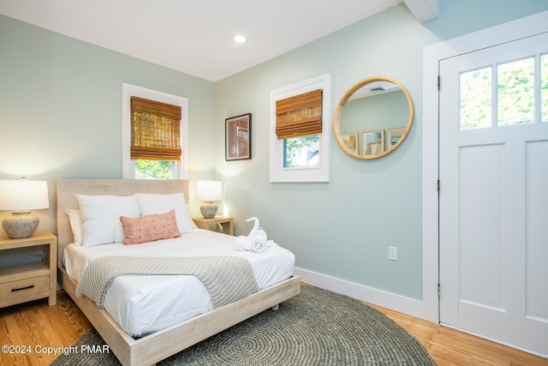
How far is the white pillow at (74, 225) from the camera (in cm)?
269.0
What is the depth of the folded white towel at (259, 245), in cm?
228.1
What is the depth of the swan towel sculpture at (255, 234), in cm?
230.5
